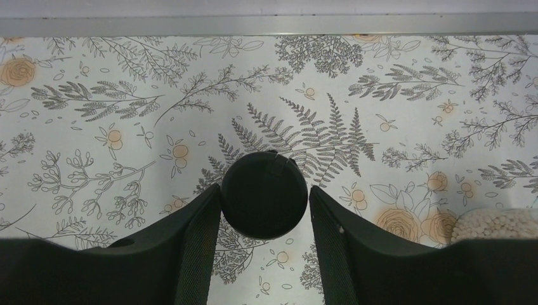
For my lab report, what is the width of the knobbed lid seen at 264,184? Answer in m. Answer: 0.039 metres
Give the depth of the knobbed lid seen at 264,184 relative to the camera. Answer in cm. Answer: 12.3 centimetres
